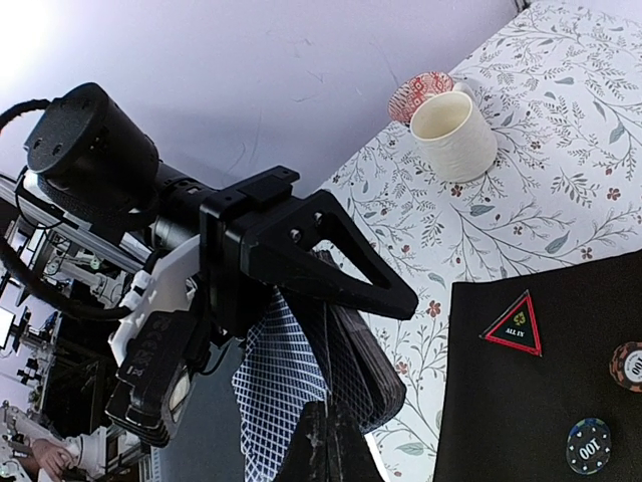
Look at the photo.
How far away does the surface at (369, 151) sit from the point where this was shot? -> I'd say 23.6 inches.
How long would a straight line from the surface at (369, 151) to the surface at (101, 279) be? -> Straight line: 45.9 inches.
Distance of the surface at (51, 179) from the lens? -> It's about 5.0 inches away.
